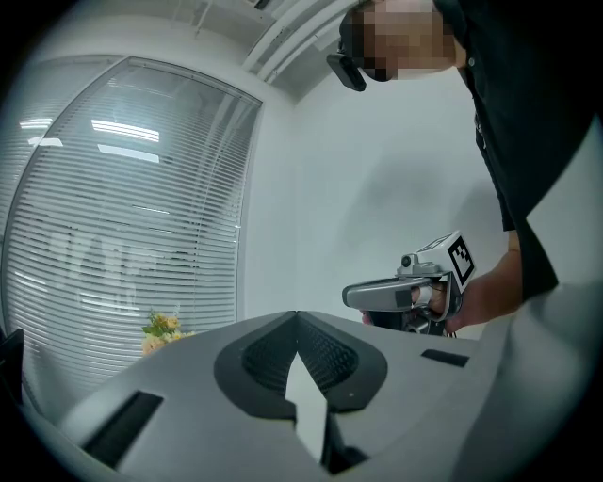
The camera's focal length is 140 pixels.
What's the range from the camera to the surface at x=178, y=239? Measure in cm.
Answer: 41.3 cm.
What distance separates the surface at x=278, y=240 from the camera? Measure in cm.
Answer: 69.3 cm.
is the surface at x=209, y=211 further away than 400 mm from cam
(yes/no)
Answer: Yes.
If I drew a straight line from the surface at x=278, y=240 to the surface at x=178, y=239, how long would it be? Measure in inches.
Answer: 16.9 in.
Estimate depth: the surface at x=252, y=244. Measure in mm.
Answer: 598 mm.
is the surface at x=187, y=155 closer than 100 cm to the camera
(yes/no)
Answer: Yes.
